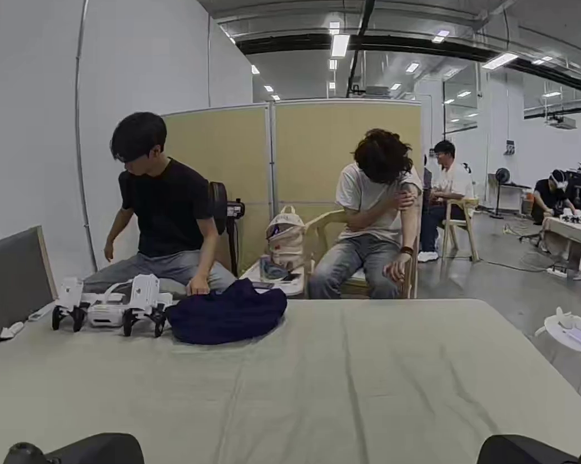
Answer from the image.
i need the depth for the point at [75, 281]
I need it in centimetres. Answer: 108 cm
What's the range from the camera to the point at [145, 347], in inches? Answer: 35 in
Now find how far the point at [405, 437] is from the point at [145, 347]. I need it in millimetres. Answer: 792 mm
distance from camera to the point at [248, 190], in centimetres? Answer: 213 cm
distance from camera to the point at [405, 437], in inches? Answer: 19 in
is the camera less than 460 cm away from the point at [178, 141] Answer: yep
